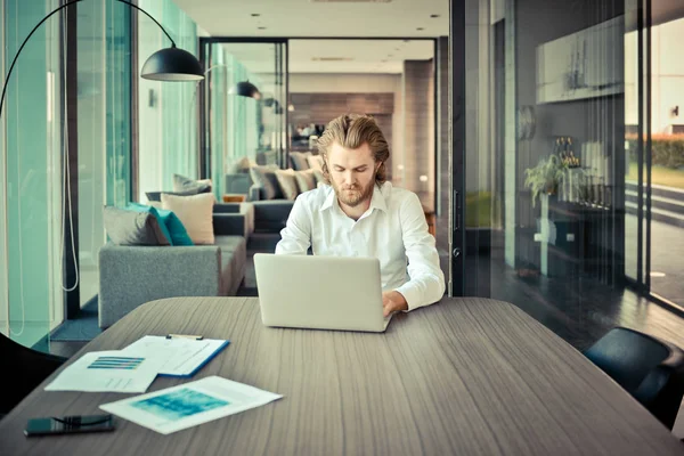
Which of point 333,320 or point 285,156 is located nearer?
point 333,320

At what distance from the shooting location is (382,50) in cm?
1273

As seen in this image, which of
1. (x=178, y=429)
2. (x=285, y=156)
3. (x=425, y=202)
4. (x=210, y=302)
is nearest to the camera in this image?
(x=178, y=429)

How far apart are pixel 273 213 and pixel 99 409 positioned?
8.00 m

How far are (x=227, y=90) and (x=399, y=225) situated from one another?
7.86 m

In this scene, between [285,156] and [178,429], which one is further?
[285,156]

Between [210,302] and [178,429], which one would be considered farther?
[210,302]

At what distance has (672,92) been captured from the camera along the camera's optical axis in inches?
144

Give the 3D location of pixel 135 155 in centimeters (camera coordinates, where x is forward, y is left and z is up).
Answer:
(679, 179, 63)

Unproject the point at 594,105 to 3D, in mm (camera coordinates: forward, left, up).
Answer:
(3818, -1230, 597)

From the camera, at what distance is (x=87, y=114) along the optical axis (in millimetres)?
5473

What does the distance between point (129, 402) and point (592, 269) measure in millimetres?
2932

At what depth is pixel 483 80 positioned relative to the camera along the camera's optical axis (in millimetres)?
4238

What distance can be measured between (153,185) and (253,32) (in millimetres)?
3198

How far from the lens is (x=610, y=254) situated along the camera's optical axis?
3.87m

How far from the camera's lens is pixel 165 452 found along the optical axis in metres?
1.29

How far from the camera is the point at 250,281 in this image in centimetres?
704

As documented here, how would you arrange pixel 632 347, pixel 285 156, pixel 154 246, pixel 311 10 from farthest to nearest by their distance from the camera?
pixel 285 156, pixel 311 10, pixel 154 246, pixel 632 347

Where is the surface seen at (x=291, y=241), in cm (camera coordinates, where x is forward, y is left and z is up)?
(290, 19, -5)

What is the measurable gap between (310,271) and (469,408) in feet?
2.20

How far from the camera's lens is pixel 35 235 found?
447 centimetres

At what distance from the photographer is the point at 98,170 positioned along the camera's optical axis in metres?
5.78

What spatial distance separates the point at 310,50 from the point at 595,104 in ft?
32.2
